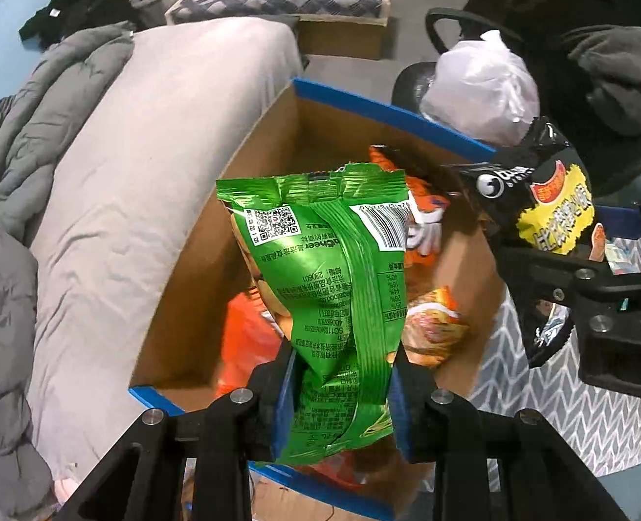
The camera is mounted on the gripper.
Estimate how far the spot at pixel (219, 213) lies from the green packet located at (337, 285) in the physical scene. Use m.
0.17
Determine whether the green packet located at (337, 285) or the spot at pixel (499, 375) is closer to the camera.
green packet located at (337, 285)
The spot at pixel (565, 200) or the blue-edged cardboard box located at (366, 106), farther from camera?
blue-edged cardboard box located at (366, 106)
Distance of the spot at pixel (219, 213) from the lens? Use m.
0.23
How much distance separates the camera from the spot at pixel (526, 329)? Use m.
0.11
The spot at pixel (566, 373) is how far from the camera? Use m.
0.25
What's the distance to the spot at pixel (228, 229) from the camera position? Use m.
0.25
